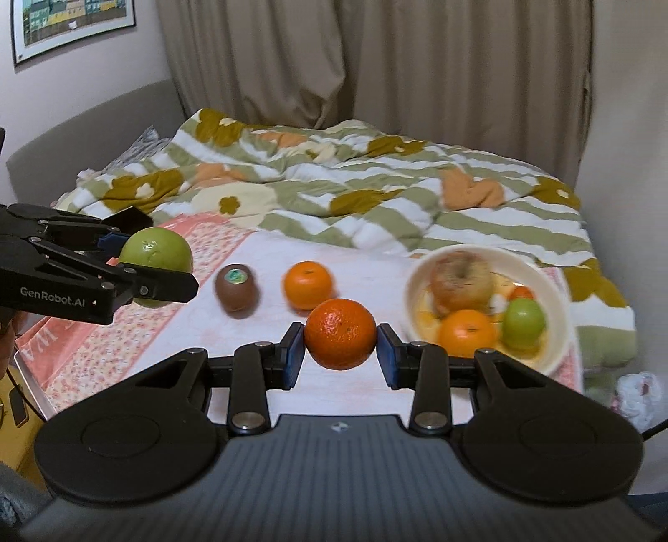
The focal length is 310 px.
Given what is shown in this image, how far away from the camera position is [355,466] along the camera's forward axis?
0.04 metres

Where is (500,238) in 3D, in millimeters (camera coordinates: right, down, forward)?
(422, -46, 734)

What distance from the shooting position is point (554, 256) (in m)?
0.65

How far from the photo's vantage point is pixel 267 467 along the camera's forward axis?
4.3 cm

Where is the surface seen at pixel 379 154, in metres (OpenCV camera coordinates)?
(0.161, -0.398, 1.163)

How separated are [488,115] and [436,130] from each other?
26.4 centimetres

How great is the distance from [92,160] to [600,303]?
1.85 m

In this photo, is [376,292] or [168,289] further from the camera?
[376,292]

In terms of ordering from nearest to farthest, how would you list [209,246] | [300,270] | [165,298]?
[165,298] → [300,270] → [209,246]

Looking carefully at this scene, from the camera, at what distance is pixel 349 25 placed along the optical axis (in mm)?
1110

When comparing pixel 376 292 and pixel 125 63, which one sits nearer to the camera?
pixel 376 292

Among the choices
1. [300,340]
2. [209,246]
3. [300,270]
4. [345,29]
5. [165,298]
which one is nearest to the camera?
[300,340]

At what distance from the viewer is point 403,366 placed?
0.325 feet

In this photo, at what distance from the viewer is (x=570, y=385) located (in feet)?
0.77

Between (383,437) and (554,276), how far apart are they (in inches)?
17.59

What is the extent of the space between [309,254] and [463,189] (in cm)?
63.0

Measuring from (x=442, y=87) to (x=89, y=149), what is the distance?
65.64 inches

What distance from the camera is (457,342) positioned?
0.837ft

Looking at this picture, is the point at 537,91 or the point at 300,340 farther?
the point at 537,91

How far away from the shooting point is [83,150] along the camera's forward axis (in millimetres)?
1025

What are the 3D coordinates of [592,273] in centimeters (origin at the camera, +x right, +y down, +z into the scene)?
(50.2, 3.4, 46.4)

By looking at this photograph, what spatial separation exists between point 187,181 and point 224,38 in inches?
34.60

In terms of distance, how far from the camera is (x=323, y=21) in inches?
41.61
